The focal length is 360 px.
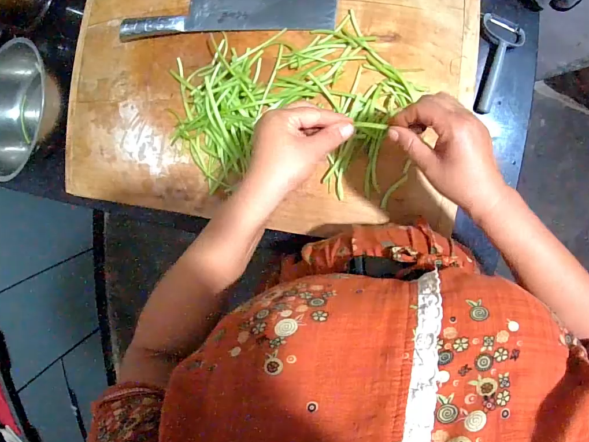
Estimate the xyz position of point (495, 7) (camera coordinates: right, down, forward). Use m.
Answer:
(0.297, -0.329, 0.401)

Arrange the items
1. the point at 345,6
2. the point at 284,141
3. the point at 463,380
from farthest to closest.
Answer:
1. the point at 345,6
2. the point at 284,141
3. the point at 463,380

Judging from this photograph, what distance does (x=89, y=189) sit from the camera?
0.55 m

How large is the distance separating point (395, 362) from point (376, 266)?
129mm

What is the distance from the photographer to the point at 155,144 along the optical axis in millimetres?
511

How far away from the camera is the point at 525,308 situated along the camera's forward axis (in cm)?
19.8

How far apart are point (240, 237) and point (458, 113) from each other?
22.0cm

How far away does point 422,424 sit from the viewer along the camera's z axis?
6.16 inches

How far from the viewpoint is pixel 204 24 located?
0.45m

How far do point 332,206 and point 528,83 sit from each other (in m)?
0.36

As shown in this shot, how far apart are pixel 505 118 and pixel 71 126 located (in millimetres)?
708

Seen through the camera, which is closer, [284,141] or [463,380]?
[463,380]

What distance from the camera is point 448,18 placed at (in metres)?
0.40

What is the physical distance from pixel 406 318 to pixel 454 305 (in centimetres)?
3.3

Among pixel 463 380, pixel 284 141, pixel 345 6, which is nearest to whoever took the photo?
pixel 463 380

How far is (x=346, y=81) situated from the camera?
437 millimetres

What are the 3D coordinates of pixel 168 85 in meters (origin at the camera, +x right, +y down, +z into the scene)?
(-0.190, -0.206, 0.488)

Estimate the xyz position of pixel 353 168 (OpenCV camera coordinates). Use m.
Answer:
(0.076, -0.068, 0.459)

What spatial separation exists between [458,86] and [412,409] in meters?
0.41

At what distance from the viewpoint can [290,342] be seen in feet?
0.69

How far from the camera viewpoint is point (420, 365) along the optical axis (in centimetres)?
18.3

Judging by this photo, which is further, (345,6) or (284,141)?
(345,6)

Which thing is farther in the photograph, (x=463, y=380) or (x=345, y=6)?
(x=345, y=6)
